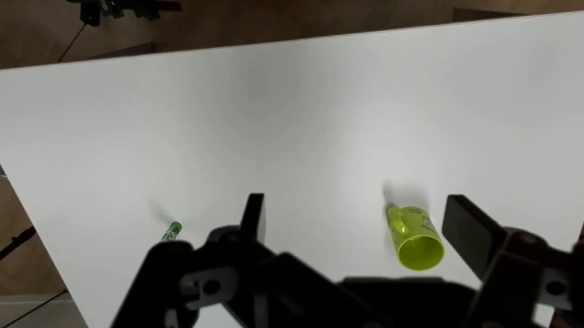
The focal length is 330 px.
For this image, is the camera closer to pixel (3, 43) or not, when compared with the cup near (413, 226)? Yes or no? No.
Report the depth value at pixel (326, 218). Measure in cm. 71.4 cm.
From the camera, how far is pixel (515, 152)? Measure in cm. 61.8 cm.
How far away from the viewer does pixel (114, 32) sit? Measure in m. 1.532 m.
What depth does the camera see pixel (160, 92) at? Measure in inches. 24.4 in.
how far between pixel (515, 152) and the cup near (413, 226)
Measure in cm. 23.1 cm.
